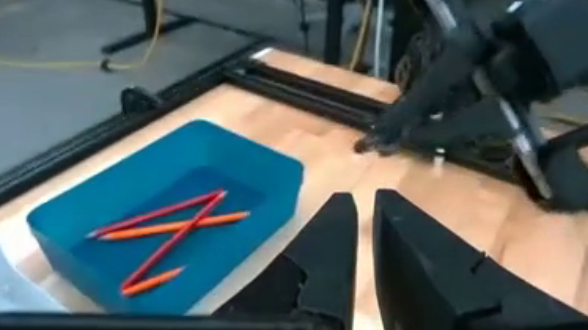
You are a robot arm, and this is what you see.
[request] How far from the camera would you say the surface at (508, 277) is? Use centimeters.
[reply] 6.9 centimeters
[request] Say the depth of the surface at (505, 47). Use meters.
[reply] 0.299 meters
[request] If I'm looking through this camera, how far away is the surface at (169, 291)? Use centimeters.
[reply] 47.6 centimeters
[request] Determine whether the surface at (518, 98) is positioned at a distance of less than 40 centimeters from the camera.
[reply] yep
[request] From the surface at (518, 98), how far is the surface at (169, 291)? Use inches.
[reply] 13.4 inches
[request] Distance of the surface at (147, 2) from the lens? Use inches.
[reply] 124.1 inches
